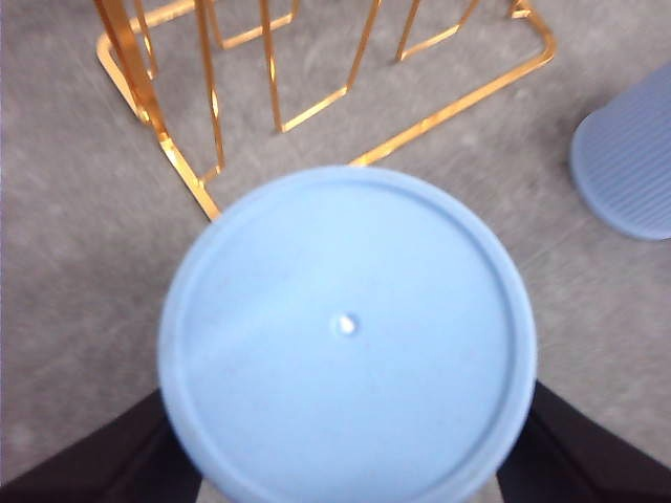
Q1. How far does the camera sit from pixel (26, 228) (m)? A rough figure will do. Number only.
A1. 0.22

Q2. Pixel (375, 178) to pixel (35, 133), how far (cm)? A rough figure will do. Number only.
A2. 22

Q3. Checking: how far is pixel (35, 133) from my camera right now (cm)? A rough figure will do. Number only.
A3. 23

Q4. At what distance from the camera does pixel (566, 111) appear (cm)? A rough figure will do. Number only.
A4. 28

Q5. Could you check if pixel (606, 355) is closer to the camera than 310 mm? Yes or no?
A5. Yes.

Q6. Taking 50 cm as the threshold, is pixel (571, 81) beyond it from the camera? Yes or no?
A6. No.

